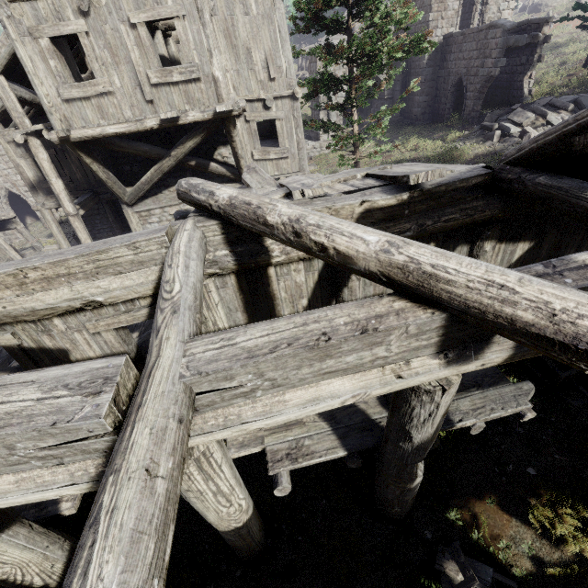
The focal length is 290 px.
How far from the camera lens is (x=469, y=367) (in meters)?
2.47

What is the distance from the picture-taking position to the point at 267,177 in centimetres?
636

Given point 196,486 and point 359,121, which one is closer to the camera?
point 196,486

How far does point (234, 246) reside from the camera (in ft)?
13.6

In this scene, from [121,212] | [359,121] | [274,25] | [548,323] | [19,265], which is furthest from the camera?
[121,212]

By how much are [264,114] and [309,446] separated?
35.1 ft

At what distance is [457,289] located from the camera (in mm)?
1971

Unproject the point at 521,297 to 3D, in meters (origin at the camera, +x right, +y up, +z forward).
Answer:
(1.36, -0.02, 1.76)

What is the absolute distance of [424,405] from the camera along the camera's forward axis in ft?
9.17

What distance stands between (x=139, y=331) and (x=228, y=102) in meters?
6.53

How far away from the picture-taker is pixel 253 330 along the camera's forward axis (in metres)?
2.24

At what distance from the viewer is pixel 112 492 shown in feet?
4.53

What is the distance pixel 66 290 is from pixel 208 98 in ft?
22.5

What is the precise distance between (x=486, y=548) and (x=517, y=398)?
7.36 ft

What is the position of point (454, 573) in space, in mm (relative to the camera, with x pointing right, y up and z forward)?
(2125, -3708, 3896)

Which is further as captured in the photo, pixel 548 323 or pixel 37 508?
pixel 37 508

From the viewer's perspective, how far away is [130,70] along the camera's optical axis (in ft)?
25.2

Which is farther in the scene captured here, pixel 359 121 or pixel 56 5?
pixel 359 121

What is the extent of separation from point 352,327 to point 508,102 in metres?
26.0

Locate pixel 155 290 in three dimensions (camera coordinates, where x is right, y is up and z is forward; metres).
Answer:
(-1.99, 0.05, 4.22)

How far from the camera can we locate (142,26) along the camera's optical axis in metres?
7.22

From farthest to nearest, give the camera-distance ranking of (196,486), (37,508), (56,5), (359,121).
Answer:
1. (359,121)
2. (56,5)
3. (37,508)
4. (196,486)

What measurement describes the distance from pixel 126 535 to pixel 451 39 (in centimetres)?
2776
